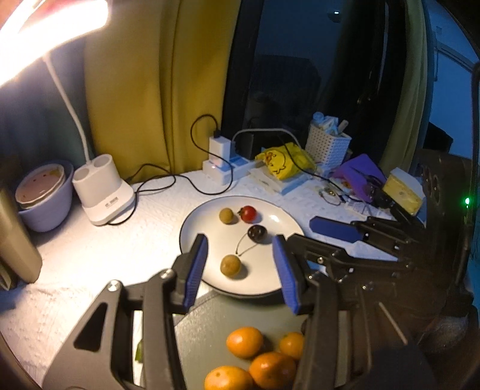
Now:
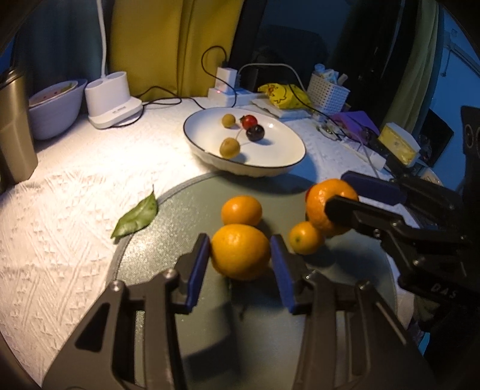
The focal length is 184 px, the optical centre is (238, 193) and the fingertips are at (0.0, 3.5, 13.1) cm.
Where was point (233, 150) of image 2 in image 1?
[234, 271]
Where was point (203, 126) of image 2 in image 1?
[200, 228]
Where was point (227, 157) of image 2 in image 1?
[229, 276]
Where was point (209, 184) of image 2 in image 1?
[213, 305]
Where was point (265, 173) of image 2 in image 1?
[267, 295]
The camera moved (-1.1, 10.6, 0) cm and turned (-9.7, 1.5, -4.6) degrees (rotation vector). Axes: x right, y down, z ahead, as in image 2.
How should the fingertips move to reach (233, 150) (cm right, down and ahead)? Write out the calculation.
Match in image 1: (234, 271)
Lens distortion: small
Corrected for the turn = (234, 271) rotated by (9.7, -1.5, 4.6) degrees = (225, 236)
Disparity in y = 236 − 150 = 86 px
Pixels from centre = 236 − 193 = 43 px
Depth = (focal length × move down − pixels from centre × move ahead) / disparity = (184 × 10.6 − 43 × 0) / 86 = (1950.4 − 0) / 86 = 1950.4 / 86 = 22.7 cm
Right of the camera = (x − centre x) × depth / focal length = (233 − 238) × 22.7 / 184 = -0.6 cm
Down from the camera = (y − centre y) × depth / focal length = (150 − 193) × 22.7 / 184 = -5.3 cm
From the fingertips = (right, down, depth) − fingertips = (-0.6, -5.3, 22.7) − (0.0, 3.5, 13.1) = (-0.6, -8.8, 9.6) cm
Would closing now pinch that exact spot? no
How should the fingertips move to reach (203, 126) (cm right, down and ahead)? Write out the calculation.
Match in image 1: (200, 228)
Lens distortion: too large to triangulate
Estimated depth ≈ 26.7 cm
Right of the camera ≈ -5.5 cm
Down from the camera ≈ -10.4 cm
From the fingertips = (right, down, depth) − fingertips = (-5.5, -10.4, 26.7) − (0.0, 3.5, 13.1) = (-5.5, -13.9, 13.6) cm
Would closing now pinch that exact spot? no
